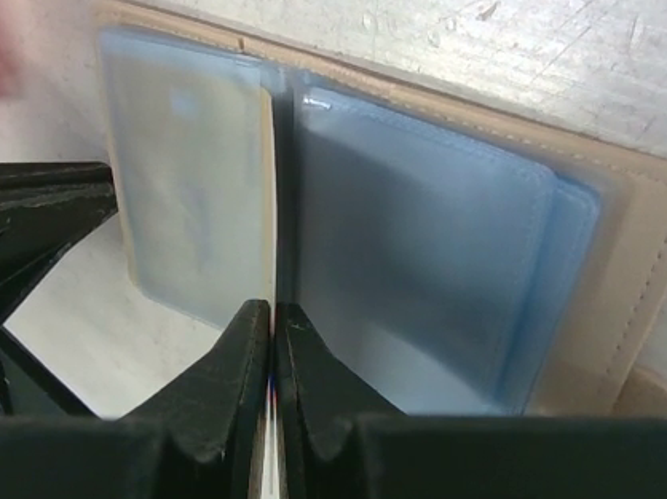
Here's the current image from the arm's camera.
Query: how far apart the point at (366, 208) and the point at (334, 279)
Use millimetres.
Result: Approx. 27 mm.
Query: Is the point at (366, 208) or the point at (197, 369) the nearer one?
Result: The point at (197, 369).
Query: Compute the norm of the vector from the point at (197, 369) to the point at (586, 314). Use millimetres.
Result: Approx. 77 mm.
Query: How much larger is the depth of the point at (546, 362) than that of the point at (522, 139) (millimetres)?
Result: Approx. 22 mm.
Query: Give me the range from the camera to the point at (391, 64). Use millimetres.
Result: Approx. 129 mm.
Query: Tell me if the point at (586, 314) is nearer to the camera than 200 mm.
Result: Yes.
